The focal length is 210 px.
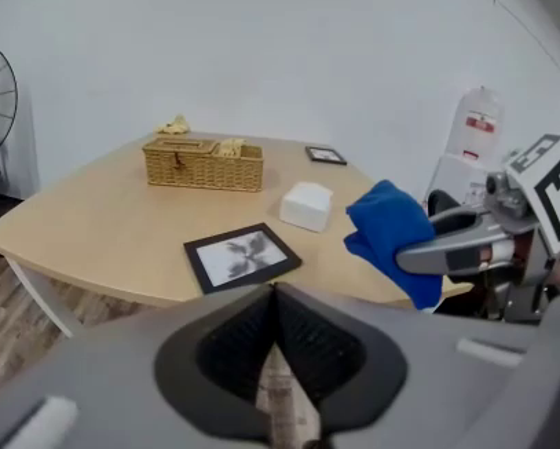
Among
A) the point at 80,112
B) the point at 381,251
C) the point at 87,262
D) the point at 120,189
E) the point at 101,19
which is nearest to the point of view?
the point at 381,251

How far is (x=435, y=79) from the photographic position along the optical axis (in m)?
0.93

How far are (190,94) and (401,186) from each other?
4.848ft

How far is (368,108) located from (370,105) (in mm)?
23

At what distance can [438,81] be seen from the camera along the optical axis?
93.8cm

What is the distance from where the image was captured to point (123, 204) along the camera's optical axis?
38.0 centimetres

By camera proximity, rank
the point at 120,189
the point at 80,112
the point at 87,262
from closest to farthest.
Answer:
the point at 87,262, the point at 120,189, the point at 80,112

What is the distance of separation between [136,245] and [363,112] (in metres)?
1.23

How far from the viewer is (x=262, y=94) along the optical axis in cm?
95.1

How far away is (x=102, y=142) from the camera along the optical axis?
1008mm

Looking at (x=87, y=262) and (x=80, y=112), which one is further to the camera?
(x=80, y=112)

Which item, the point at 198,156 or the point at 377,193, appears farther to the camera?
the point at 198,156

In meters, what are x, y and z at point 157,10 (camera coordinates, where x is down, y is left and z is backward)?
(-1.093, 0.640, -0.619)

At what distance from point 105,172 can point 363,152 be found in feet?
4.22

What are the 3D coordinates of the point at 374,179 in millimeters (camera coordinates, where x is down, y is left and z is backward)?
(-281, -634, -1295)

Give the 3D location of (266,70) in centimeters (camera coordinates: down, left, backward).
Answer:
(-78.4, 6.3, -88.1)

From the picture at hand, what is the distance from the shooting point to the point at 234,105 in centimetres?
97.4

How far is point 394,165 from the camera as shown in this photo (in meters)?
1.25

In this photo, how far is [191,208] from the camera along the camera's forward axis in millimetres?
414

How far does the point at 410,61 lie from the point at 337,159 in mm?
821

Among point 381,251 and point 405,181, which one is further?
point 405,181

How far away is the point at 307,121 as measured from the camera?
1.05m

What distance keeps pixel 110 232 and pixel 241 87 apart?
3.169ft
